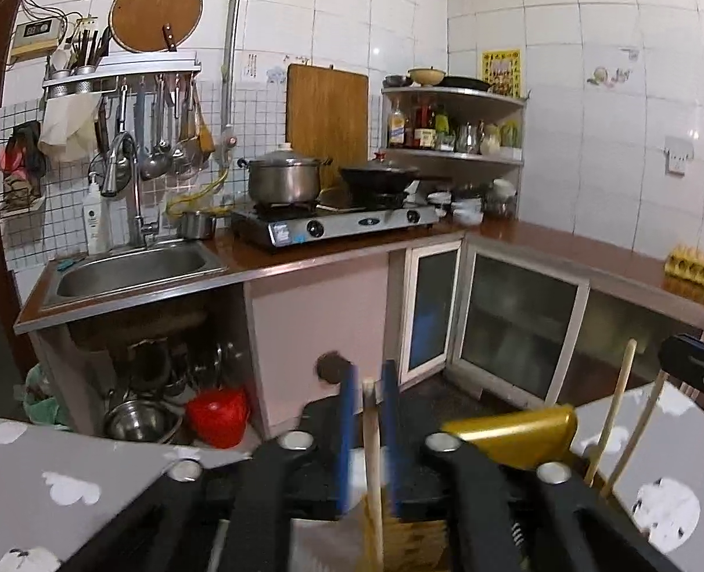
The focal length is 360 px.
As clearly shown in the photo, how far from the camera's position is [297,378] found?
3.753 ft

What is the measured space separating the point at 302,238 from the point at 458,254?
2.276ft

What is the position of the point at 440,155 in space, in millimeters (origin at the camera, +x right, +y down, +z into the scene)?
(406, -610, 1564)

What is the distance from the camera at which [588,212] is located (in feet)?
4.652

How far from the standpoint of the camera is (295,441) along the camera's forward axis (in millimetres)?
82

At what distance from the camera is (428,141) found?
161.4cm

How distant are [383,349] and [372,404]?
131.0 centimetres

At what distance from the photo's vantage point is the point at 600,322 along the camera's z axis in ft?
3.339

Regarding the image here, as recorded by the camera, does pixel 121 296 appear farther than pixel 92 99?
No

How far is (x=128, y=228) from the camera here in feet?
3.663

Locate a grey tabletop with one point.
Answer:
(49, 496)

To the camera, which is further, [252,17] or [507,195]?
[507,195]

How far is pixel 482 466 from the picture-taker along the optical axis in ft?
0.230

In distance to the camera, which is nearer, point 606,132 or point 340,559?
point 340,559

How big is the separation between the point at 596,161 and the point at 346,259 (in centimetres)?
126.7

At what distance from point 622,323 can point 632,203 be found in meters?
0.670

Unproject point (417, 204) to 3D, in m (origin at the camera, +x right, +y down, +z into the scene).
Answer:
(0.262, -0.328, 1.407)

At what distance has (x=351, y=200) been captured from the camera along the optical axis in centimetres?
138.7

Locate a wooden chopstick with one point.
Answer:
(372, 472)

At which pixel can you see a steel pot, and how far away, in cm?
(284, 176), 106.5 cm
